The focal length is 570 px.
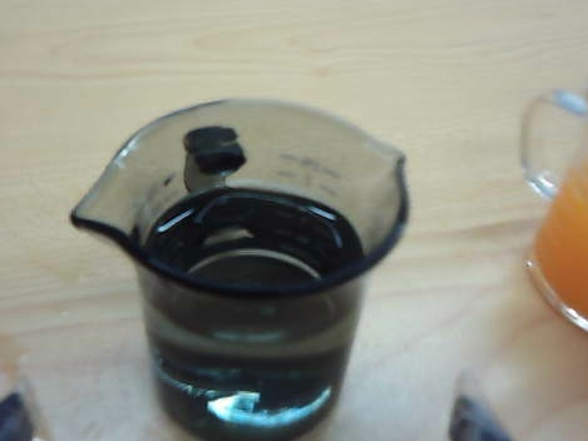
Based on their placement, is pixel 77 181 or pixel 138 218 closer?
pixel 138 218

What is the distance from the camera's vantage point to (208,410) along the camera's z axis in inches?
4.81

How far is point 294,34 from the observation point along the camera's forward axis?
0.976ft

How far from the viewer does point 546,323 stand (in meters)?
0.168

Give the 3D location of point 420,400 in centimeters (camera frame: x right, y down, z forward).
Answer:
(3.2, 4.5, 14.7)

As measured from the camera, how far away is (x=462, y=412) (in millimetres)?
145

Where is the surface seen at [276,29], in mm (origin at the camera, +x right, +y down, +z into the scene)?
(-9, -102, 300)

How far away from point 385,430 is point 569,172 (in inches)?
3.50

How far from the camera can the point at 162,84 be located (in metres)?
0.249

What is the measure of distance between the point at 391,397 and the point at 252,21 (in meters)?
0.224

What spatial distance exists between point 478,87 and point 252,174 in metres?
0.172

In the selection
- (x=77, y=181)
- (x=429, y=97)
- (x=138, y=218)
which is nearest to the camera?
(x=138, y=218)

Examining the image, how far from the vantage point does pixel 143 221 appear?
0.122 meters

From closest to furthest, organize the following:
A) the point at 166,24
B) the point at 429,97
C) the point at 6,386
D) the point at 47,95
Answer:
1. the point at 6,386
2. the point at 47,95
3. the point at 429,97
4. the point at 166,24

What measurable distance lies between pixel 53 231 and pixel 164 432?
0.078m

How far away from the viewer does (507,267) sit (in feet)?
0.603

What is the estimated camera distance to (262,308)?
0.095 metres

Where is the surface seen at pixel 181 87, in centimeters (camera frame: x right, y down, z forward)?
(-5.0, -5.9, 24.9)

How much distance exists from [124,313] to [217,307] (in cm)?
7.3

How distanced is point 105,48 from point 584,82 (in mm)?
236

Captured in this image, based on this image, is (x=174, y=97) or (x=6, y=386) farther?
(x=174, y=97)

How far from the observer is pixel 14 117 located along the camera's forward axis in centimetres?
22.2

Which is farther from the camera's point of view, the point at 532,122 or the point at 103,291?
the point at 532,122
